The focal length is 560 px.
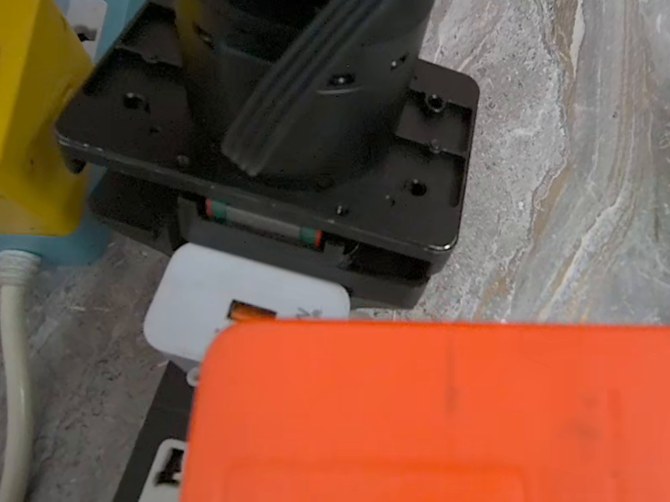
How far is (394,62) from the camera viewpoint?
0.386 feet

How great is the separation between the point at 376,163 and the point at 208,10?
58 mm

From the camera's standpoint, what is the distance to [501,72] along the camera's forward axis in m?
0.284

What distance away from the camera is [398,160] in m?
0.154

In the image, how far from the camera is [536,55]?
0.288 m

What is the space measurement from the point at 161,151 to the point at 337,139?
0.045 m

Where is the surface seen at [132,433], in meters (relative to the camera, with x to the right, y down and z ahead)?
(-0.069, 0.059, 0.233)

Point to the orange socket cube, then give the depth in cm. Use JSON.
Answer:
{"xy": [451, 447], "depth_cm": 6.1}

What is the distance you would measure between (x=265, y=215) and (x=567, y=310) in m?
0.163

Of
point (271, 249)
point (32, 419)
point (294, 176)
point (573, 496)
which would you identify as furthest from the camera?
point (32, 419)

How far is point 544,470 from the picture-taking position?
0.058 meters

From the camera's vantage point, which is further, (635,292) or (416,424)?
(635,292)

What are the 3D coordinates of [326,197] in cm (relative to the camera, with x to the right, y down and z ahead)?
(-0.1, -1.3, 14.5)

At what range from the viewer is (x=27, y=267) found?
0.234m

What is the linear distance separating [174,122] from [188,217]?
23 millimetres

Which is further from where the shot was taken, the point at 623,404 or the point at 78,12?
the point at 78,12

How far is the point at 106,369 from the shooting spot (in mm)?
239

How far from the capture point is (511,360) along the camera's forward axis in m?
0.062
